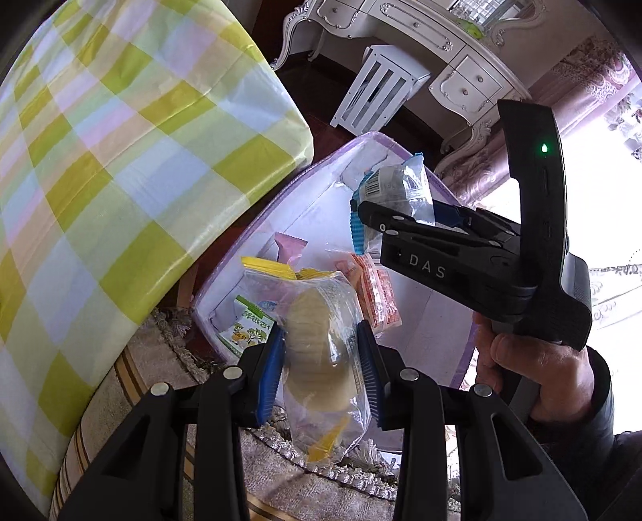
front-most of pixel (333,238), the pink packet at pixel (291,248) = The pink packet at pixel (291,248).
pixel (276,120) camera depth = 19.4 cm.
depth of pixel (217,176) = 16.0 cm.
